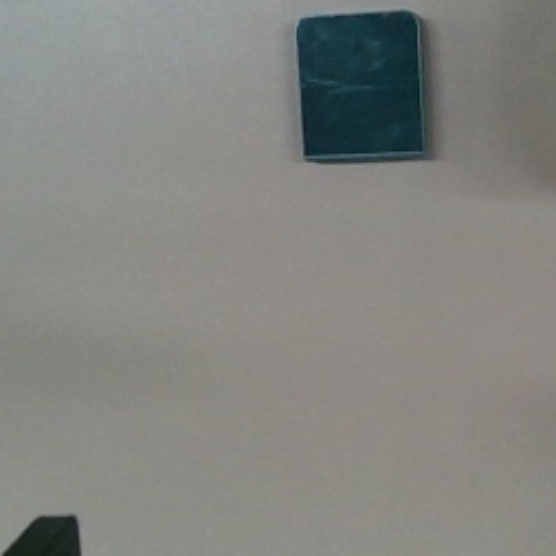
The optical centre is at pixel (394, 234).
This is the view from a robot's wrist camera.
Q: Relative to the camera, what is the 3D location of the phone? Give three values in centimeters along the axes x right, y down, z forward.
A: [-1.9, -8.5, 49.1]
